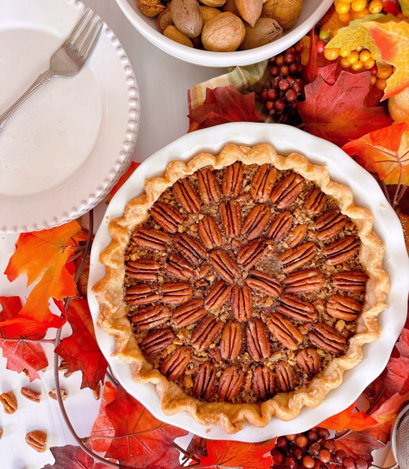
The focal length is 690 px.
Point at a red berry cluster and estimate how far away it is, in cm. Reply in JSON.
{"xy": [285, 85], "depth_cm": 62.0}
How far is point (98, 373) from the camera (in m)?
0.630
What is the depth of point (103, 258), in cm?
58.6
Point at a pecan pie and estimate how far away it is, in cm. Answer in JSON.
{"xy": [241, 285], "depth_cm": 60.5}
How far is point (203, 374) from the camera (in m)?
0.599
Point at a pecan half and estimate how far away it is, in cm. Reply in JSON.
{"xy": [257, 339], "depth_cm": 59.7}
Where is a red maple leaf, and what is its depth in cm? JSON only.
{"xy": [340, 109], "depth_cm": 61.0}
